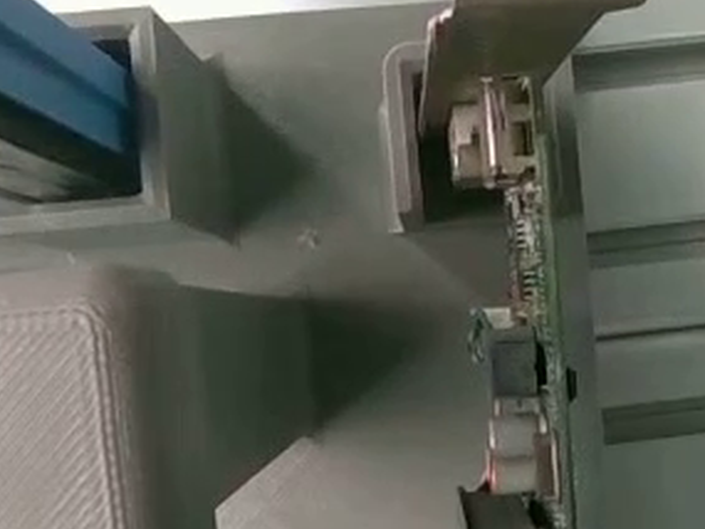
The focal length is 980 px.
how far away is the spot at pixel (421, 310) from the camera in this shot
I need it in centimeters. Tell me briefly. It's roughly 21.4 cm from the lens.
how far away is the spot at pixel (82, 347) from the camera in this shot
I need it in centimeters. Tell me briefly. It's roughly 7.6 cm from the lens.
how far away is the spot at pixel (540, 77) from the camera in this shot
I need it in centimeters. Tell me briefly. It's roughly 13.2 cm from the lens.
